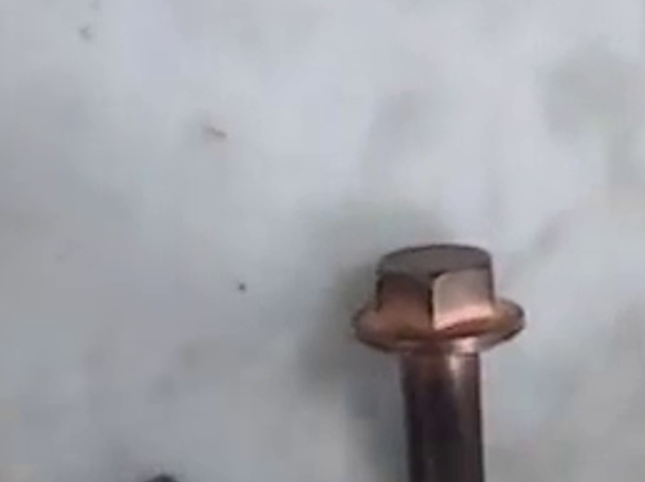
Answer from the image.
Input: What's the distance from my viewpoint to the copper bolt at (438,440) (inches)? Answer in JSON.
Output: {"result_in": 5.3}
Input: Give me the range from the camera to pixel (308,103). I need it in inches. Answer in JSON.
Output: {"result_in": 5.4}
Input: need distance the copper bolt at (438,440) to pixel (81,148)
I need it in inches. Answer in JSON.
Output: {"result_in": 2.2}
